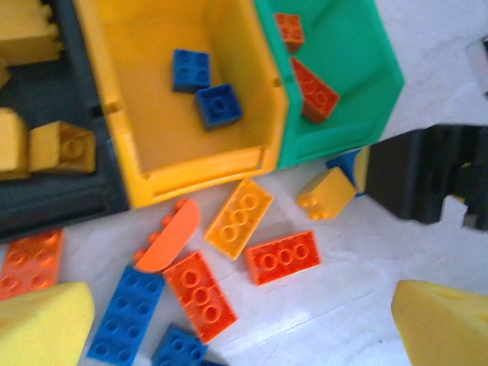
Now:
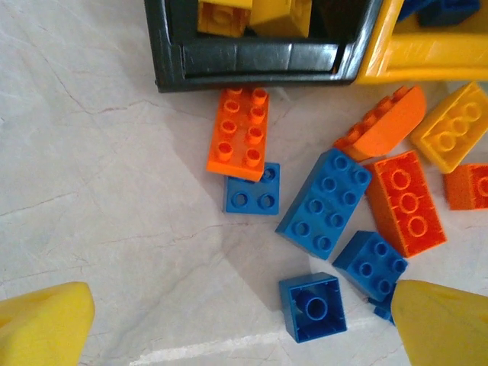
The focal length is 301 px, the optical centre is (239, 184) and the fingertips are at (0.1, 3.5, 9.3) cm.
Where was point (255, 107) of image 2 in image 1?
[40, 252]
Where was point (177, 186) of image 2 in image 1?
out of view
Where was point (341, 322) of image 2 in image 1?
out of view
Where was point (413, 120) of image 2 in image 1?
[190, 228]
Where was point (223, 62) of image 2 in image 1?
out of view
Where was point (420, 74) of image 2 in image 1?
[191, 188]
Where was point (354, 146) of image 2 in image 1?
[139, 265]
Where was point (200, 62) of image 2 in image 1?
out of view
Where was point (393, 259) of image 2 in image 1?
[192, 349]
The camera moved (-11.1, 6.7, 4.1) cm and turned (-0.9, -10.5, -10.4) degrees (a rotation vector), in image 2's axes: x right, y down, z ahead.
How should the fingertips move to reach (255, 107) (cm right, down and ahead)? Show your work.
Same point in image 1: (40, 252)
Lens distortion: small
Corrected for the turn = (40, 252) rotated by (0.9, 10.5, 10.4) degrees = (104, 212)
Shift in x = 104 - 255 = -151 px
Pixels from centre = 104 - 239 = -135 px
Depth = (focal length * move right - pixels from centre * move ahead) / shift = (301 * (-11.1) - (-135) * 4.1) / (-151) = (-3341.1 - (-553.5)) / (-151) = -2787.6 / (-151) = 18.5 cm
Right of the camera = (x - centre x) * depth / focal length = (255 - 239) * 18.5 / 301 = 1.0 cm
Down from the camera = (y - centre y) * depth / focal length = (107 - 184) * 18.5 / 301 = -4.7 cm
Offset = (right, down, depth) - fingertips = (1.0, -4.7, 18.5) - (0.1, 3.5, 9.3) = (0.9, -8.2, 9.2) cm
Is that point where the fingertips would close? no
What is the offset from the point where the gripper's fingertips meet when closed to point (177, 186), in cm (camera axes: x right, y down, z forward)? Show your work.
Same point in image 1: out of view, so can't triangulate
Depth: about 18.9 cm
Right of the camera = (x - centre x) * depth / focal length = (177 - 239) * 18.9 / 301 = -3.9 cm
Down from the camera = (y - centre y) * depth / focal length = (186 - 184) * 18.9 / 301 = 0.1 cm
Offset = (right, down, depth) - fingertips = (-3.9, 0.1, 18.9) - (0.1, 3.5, 9.3) = (-4.0, -3.4, 9.6) cm
Is that point where the fingertips would close? no
